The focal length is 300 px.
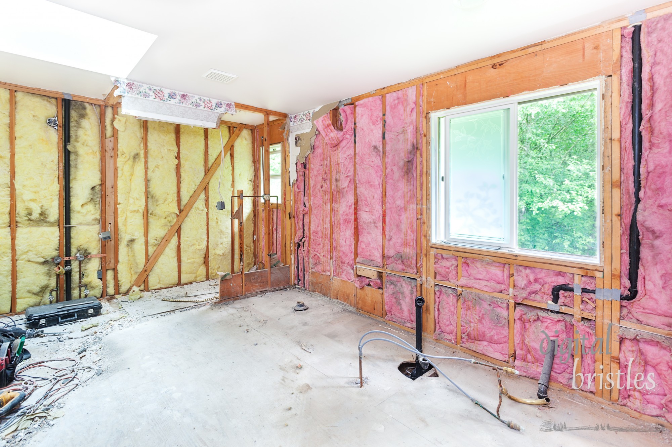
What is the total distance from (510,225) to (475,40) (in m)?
1.50

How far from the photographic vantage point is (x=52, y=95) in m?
3.63

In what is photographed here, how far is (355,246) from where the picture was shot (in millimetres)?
3795

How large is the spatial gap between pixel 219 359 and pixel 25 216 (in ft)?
10.1

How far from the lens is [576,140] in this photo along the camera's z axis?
7.38 feet

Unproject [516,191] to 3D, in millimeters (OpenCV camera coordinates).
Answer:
(1487, -264, 2490)

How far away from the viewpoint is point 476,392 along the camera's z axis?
2.22m

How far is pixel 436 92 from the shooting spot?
9.62ft

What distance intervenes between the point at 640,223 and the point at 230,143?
16.7ft

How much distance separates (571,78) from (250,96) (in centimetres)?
325

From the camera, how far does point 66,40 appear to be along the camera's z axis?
8.45 ft

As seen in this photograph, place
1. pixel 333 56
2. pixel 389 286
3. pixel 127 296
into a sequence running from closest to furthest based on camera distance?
pixel 333 56, pixel 389 286, pixel 127 296

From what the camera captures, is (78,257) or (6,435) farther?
(78,257)

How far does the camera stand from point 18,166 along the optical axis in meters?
3.52

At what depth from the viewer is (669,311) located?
188 cm

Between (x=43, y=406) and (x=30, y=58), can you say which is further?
(x=30, y=58)

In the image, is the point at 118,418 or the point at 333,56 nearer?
the point at 118,418

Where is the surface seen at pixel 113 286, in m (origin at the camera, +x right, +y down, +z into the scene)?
(-3.07, 0.86, 4.18)

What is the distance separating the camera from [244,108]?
420 centimetres

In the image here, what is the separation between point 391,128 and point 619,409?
9.57ft

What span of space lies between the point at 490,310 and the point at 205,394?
2377 millimetres

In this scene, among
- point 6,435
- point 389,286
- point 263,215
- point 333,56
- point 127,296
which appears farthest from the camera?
point 263,215

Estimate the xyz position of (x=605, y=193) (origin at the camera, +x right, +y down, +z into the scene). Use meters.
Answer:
(1.84, -0.21, 2.07)
